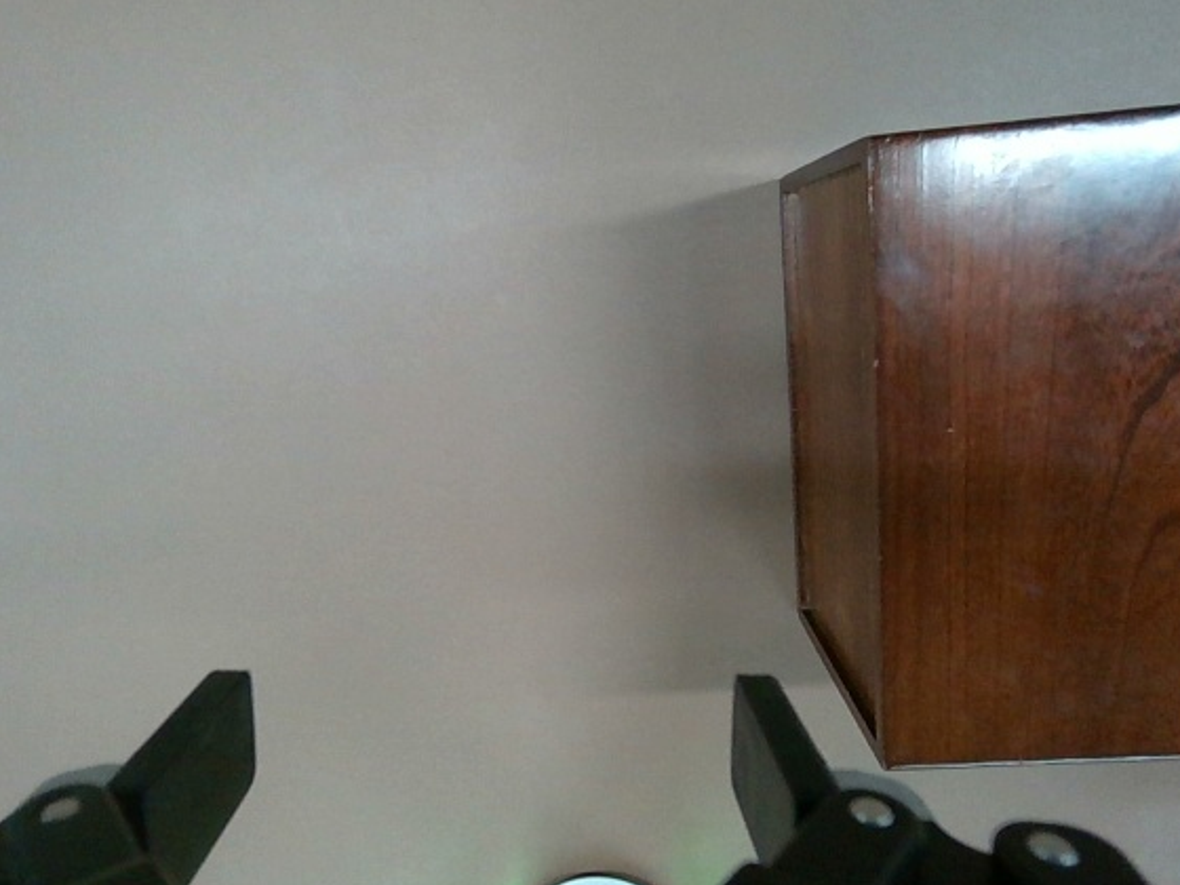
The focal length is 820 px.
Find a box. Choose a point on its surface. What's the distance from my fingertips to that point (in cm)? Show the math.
Where the fingertips would meet: pixel (492, 718), depth ≈ 16.4 cm
Box: pixel (1012, 435), depth ≈ 41.7 cm
Ahead = object depth - fingertip depth = 41.7 - 16.4 = 25.3 cm
Right of the fingertips ≈ 25.1 cm
Down from the fingertips ≈ -4.9 cm
Straight-line distance = sqrt(ahead^2 + right^2 + down^2) = sqrt(25.3^2 + 25.1^2 + (-4.9)^2) = 36.0 cm
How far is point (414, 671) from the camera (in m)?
0.69
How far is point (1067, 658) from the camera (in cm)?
43.4
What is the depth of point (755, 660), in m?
0.67
